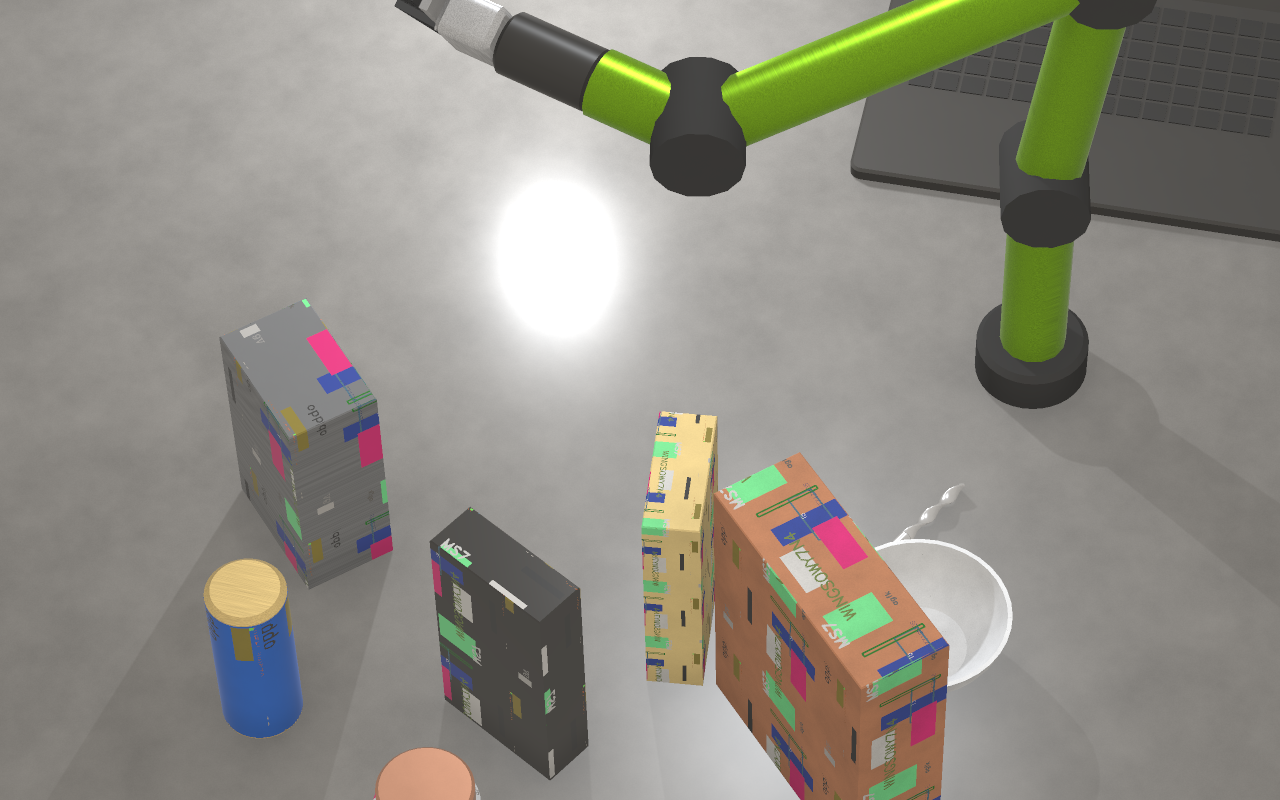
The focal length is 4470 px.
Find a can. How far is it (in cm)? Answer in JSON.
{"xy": [253, 648], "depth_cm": 283.3}
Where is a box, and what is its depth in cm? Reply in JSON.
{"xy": [680, 548], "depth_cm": 281.8}
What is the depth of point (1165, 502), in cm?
302.1
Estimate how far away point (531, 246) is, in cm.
317.4
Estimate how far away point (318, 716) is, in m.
2.93
